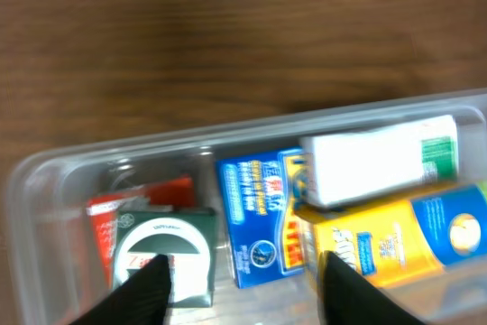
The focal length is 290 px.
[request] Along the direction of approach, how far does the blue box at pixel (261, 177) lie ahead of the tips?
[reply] 0.122 metres from the fingertips.
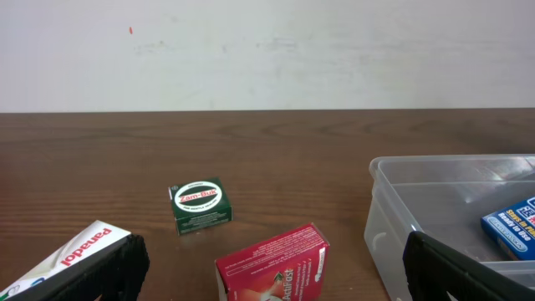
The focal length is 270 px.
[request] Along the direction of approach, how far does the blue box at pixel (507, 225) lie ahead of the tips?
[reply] 0.150 metres from the fingertips.
